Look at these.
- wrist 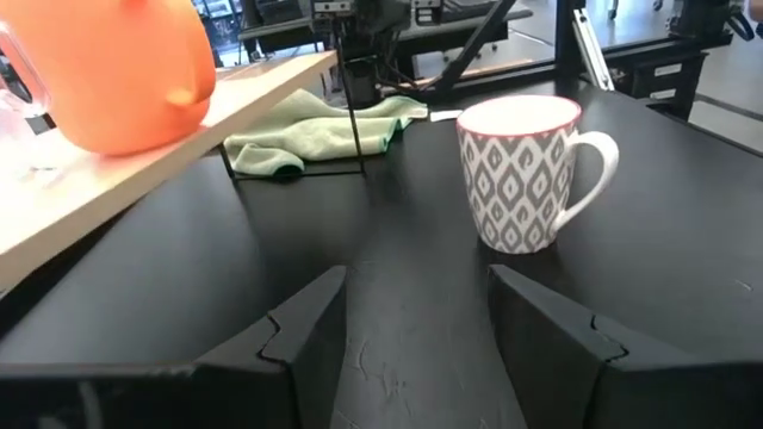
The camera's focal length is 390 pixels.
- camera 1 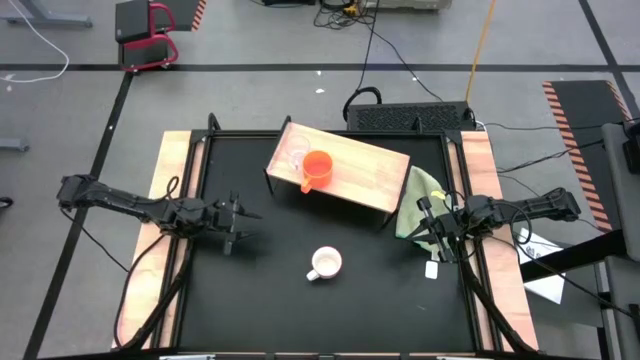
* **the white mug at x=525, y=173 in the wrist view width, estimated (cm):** 10.2
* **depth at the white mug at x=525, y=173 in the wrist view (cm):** 26.0
